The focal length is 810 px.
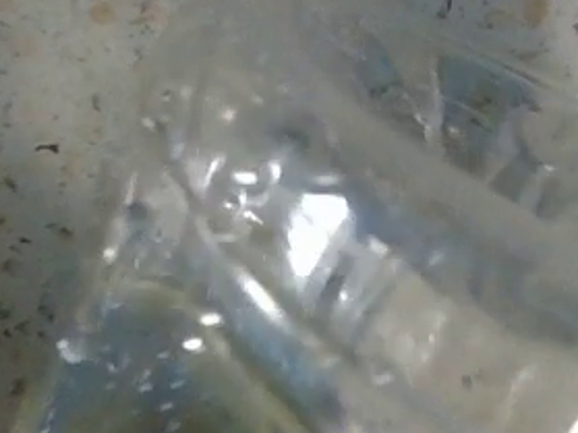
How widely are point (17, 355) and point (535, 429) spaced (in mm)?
74

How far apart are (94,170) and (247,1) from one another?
0.106 ft

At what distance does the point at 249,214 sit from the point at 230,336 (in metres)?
0.017

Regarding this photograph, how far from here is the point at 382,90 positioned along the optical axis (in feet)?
0.320

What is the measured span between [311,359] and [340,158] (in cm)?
2.6

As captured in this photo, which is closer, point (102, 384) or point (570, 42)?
point (570, 42)

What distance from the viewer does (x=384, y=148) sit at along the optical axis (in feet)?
0.321

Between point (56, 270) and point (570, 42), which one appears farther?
point (56, 270)

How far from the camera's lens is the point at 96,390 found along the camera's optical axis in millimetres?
117

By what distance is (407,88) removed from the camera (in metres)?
0.097

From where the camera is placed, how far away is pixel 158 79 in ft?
0.342

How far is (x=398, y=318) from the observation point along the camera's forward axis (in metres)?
0.100

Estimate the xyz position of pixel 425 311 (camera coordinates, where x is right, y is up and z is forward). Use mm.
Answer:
(16, -11, 99)

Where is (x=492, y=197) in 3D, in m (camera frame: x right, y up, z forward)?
(0.025, 0.002, 0.098)

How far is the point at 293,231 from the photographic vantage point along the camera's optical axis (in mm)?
101

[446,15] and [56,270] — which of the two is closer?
[446,15]

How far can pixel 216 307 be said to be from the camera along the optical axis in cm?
10.8
